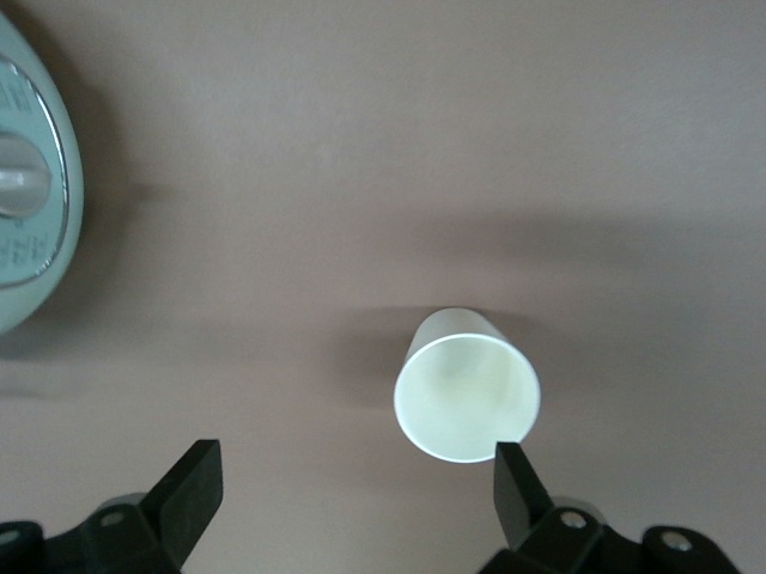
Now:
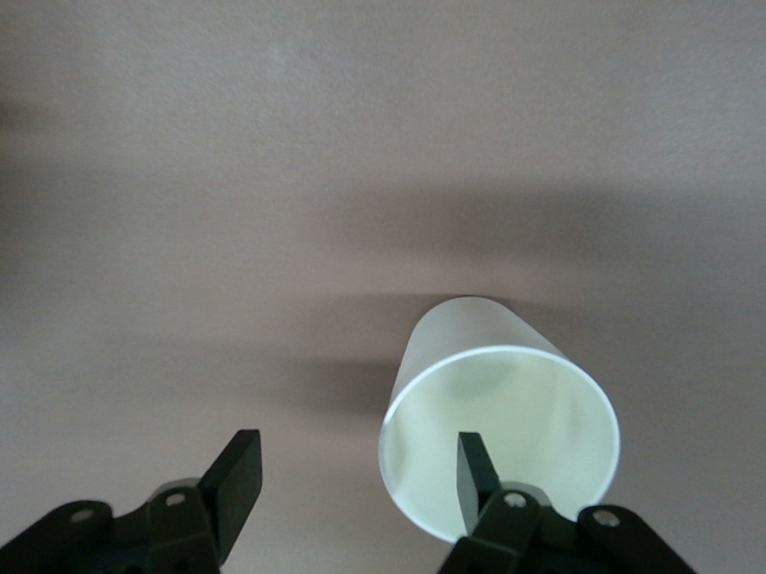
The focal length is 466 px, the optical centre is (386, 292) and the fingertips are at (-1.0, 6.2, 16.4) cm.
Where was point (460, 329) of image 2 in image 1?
[443, 327]
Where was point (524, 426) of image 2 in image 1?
[489, 395]
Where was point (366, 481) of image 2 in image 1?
[380, 437]
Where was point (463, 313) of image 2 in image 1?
[448, 318]
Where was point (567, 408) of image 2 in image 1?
[513, 384]
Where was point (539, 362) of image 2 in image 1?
[494, 348]
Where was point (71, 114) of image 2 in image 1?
[190, 192]
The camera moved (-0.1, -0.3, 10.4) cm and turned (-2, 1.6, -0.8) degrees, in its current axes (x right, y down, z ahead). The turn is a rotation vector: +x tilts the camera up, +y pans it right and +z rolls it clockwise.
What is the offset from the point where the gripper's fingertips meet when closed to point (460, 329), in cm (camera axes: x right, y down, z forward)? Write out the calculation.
Match in image 1: (443, 327)
Lens distortion: small
With the camera's turn undone = (443, 327) rotated by (2, -1.6, 0.8) degrees = (429, 311)
Disparity in x = 429 - 460 = -31 px
Pixels from centre = 429 - 386 = 43 px
Depth = (focal length × move right - pixels from centre × move ahead) / disparity = (466 × (-0.1) - 43 × 10.4) / (-31) = (-46.6 - 447.2) / (-31) = -493.8 / (-31) = 15.9 cm
Right of the camera = (x - centre x) × depth / focal length = (460 - 386) × 15.9 / 466 = 2.5 cm
Down from the camera = (y - centre y) × depth / focal length = (329 - 292) × 15.9 / 466 = 1.3 cm
Offset = (right, down, depth) - fingertips = (2.5, 1.3, 15.9) - (-1.0, 6.2, 16.4) = (3.5, -4.9, -0.5) cm
Would the fingertips close on that exact spot? no
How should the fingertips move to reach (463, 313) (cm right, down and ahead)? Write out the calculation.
Match in image 1: (448, 318)
Lens distortion: small
With the camera's turn undone = (448, 318) rotated by (2, -1.6, 0.8) degrees = (434, 302)
Disparity in x = 434 - 463 = -29 px
Pixels from centre = 434 - 386 = 48 px
Depth = (focal length × move right - pixels from centre × move ahead) / disparity = (466 × (-0.1) - 48 × 10.4) / (-29) = (-46.6 - 499.2) / (-29) = -545.8 / (-29) = 18.8 cm
Right of the camera = (x - centre x) × depth / focal length = (463 - 386) × 18.8 / 466 = 3.1 cm
Down from the camera = (y - centre y) × depth / focal length = (313 - 292) × 18.8 / 466 = 0.8 cm
Offset = (right, down, depth) - fingertips = (3.1, 0.8, 18.8) - (-1.0, 6.2, 16.4) = (4.1, -5.4, 2.4) cm
Would the fingertips close on that exact spot? no
